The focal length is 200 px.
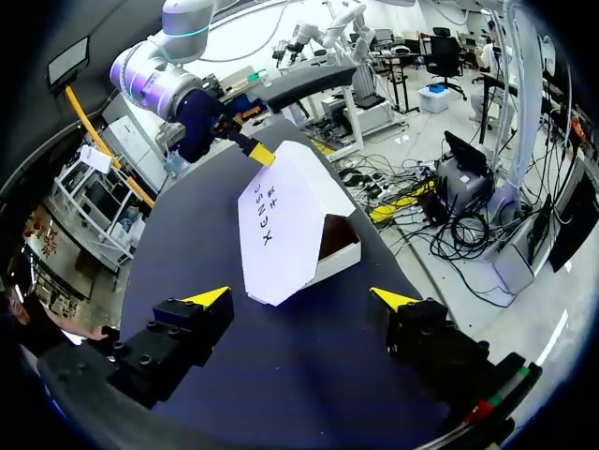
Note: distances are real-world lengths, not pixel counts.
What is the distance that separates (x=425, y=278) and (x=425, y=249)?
0.143 meters

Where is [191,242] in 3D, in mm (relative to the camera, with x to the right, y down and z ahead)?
(-248, 50, 397)

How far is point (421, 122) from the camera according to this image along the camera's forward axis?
1.644m

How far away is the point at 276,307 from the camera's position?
0.777ft

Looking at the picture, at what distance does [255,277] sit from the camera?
0.714 ft

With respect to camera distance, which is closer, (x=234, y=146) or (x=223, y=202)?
(x=223, y=202)

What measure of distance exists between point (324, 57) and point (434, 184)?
335.2 cm

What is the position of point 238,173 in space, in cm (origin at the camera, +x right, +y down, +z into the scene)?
(-17.1, -12.6, 50.9)

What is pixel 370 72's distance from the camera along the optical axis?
1.447 metres

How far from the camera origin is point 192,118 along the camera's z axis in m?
0.247

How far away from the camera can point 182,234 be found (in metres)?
0.436

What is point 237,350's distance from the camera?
8.34 inches

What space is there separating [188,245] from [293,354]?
0.335m

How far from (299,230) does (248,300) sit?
14.5cm

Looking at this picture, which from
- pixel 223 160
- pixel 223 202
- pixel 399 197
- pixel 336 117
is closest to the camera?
pixel 223 202

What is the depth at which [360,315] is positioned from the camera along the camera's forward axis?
19.4 centimetres

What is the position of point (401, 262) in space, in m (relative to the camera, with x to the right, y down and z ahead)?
(0.500, 0.207, 0.876)

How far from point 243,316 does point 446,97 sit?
9.094ft

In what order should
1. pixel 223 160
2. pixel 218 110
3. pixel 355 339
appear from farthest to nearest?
pixel 223 160 > pixel 218 110 > pixel 355 339

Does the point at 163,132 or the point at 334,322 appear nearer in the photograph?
the point at 334,322

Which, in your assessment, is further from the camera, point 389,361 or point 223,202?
point 223,202

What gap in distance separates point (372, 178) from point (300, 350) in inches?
52.61

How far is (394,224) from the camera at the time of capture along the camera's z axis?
1024 mm
